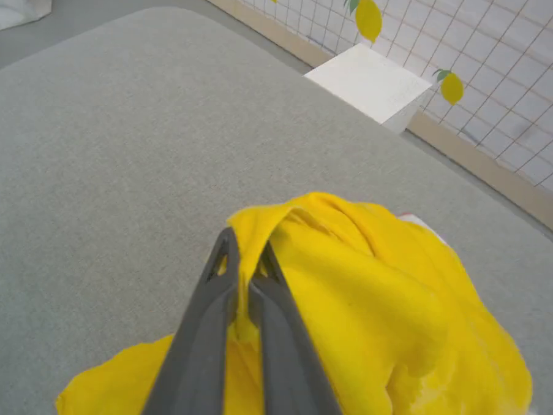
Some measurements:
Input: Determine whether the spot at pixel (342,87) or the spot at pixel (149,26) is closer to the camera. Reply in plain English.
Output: Between the spot at pixel (342,87) and the spot at pixel (149,26), the one more in the foreground is the spot at pixel (149,26).
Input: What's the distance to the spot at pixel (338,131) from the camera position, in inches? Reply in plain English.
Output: Relative to the camera, the spot at pixel (338,131) sits at a depth of 13.2 inches.
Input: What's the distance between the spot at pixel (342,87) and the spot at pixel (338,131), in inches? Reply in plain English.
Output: The distance from the spot at pixel (342,87) to the spot at pixel (338,131) is 17.1 inches.
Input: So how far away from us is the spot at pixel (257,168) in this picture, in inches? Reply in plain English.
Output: The range from the camera to the spot at pixel (257,168) is 11.4 inches.
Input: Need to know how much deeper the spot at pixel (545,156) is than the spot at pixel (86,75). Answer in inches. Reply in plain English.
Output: Relative to the spot at pixel (86,75), the spot at pixel (545,156) is further back by 13.2 inches.
